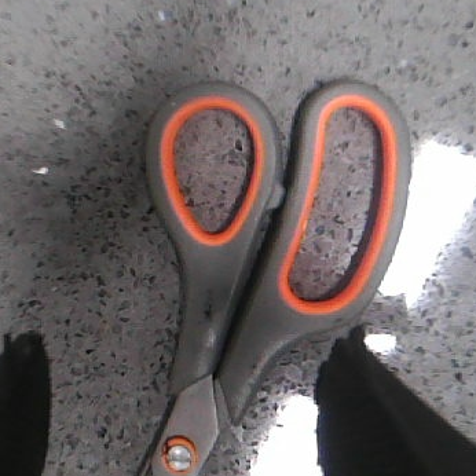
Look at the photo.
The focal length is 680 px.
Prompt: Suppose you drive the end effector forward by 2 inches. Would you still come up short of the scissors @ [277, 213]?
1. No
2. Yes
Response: 2.

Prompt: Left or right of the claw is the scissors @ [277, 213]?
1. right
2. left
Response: 1.

